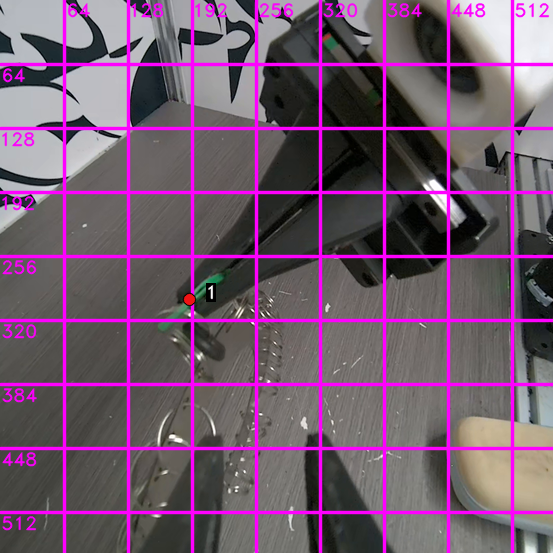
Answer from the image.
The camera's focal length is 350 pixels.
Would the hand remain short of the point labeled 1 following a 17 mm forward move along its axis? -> Yep
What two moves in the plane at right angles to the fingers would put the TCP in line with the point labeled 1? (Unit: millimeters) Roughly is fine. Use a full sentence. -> The in-plane displacement between the gripper axis and the point labeled 1 amounts to 23 mm left and 23 mm up.
